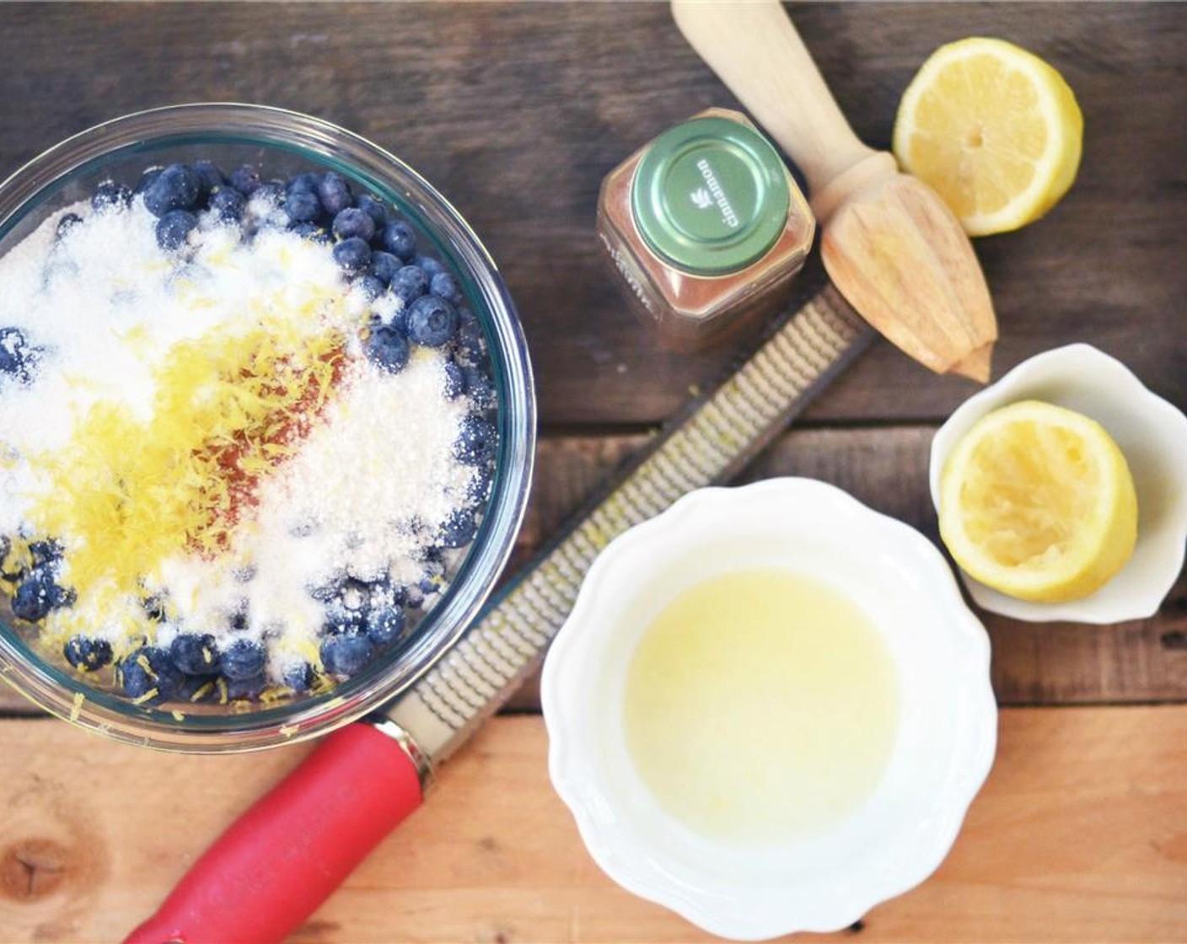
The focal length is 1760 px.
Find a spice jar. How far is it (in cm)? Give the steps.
Position in the image: (704, 229)
Endpoints: (687, 351), (723, 108)
Apparent span = √((723 - 687)² + (351 - 108)²) = 246 px
Physical span ≈ 7.1 cm
Depth = focal length × physical span / apparent span = 1760 × 7.1 / 246 = 50.8 cm
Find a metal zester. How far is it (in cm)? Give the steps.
Position in the image: (629, 506)
Endpoints: (409, 734), (846, 307)
Apparent span = √((846 - 409)² + (734 - 307)²) = 611 px
Physical span ≈ 19.6 cm
Depth = focal length × physical span / apparent span = 1760 × 19.6 / 611 = 56.5 cm
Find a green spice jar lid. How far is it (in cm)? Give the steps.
Position in the image: (710, 196)
Endpoints: (634, 217), (786, 176)
Apparent span = √((786 - 634)² + (217 - 176)²) = 157 px
Physical span ≈ 4.6 cm
Depth = focal length × physical span / apparent span = 1760 × 4.6 / 157 = 51.6 cm
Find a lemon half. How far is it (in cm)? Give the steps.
Position in the image: (1039, 502)
Endpoints: (970, 429), (1110, 576)
Apparent span = √((1110 - 970)² + (576 - 429)²) = 203 px
Physical span ≈ 6.3 cm
Depth = focal length × physical span / apparent span = 1760 × 6.3 / 203 = 54.6 cm
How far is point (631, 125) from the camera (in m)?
0.579
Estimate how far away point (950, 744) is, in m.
0.556
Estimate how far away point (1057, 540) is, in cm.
55.0
